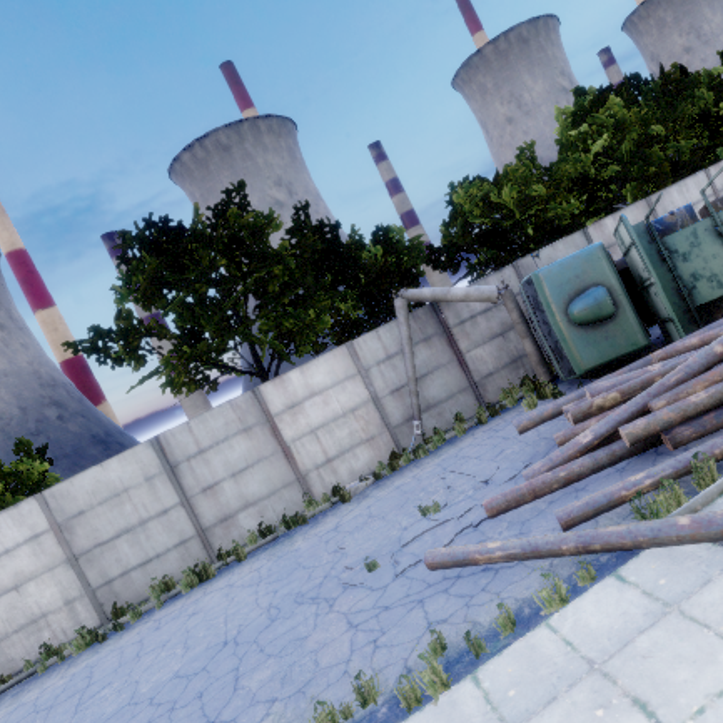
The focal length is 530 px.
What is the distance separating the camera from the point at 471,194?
19.5 m

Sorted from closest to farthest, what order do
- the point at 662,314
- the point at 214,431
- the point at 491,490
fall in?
1. the point at 491,490
2. the point at 662,314
3. the point at 214,431

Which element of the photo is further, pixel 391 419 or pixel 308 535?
pixel 391 419

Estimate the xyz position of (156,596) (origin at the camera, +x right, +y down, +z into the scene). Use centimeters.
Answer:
(-497, 576, 1394)

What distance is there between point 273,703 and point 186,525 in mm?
8347

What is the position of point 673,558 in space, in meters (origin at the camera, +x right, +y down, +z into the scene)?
(3.56, 2.23, 5.86)

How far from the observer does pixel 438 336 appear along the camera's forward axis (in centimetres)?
1616

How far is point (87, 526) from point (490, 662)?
12.0 m

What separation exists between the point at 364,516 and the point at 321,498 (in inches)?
115

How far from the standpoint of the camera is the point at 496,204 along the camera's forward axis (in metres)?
18.8

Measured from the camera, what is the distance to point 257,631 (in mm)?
9583

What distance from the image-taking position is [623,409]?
8745mm

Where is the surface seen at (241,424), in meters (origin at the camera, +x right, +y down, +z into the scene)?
(-3.27, 1.73, 15.33)

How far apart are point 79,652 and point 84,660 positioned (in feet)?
2.52

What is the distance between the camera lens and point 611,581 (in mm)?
6044

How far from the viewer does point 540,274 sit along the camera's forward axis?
12.8 m

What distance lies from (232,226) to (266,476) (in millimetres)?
7891

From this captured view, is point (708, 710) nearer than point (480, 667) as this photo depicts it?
Yes

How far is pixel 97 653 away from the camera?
12700mm

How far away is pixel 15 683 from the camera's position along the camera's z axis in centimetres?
1346

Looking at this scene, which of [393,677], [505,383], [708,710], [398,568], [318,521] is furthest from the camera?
[505,383]

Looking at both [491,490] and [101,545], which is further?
[101,545]

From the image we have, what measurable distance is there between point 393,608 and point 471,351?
31.3ft
